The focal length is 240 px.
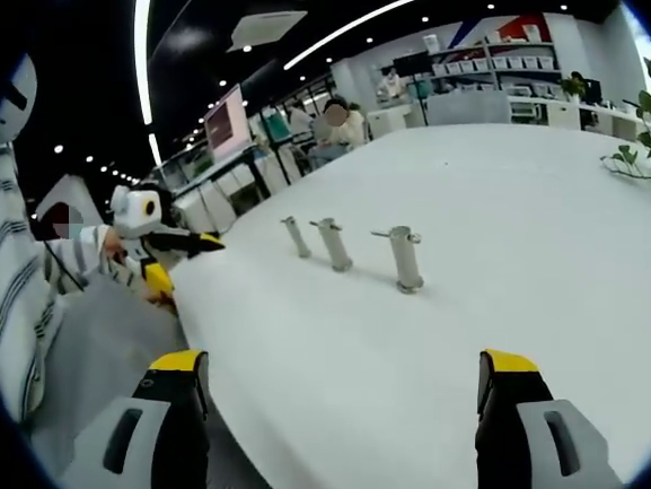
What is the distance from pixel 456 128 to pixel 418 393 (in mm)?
982

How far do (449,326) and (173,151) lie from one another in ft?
20.099

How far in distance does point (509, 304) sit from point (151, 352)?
39.8 cm

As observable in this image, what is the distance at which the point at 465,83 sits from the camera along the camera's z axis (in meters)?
3.383

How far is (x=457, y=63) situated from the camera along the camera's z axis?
10.615 feet

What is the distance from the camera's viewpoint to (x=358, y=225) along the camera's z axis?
373 millimetres

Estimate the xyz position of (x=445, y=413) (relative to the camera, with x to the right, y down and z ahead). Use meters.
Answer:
(0.077, 0.111, 0.113)

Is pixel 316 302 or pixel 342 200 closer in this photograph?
pixel 316 302

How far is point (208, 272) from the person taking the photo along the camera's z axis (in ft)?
1.448

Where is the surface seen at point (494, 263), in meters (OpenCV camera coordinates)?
(0.173, 0.019, 0.200)

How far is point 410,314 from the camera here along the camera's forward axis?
0.647ft

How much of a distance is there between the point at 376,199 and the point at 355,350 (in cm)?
30.8

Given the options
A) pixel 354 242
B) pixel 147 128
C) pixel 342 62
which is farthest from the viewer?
pixel 342 62

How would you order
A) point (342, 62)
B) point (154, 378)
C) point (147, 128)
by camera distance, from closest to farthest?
point (154, 378)
point (147, 128)
point (342, 62)

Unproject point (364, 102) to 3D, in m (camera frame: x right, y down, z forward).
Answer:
(0.911, -3.432, 4.982)

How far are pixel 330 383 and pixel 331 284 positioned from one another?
12.6 centimetres

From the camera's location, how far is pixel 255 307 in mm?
288

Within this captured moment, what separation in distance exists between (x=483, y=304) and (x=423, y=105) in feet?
13.193

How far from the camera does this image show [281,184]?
2190 millimetres

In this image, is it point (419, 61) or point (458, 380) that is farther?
point (419, 61)

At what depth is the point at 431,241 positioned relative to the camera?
272 mm

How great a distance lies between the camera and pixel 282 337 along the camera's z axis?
230 mm

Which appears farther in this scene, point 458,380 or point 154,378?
point 458,380
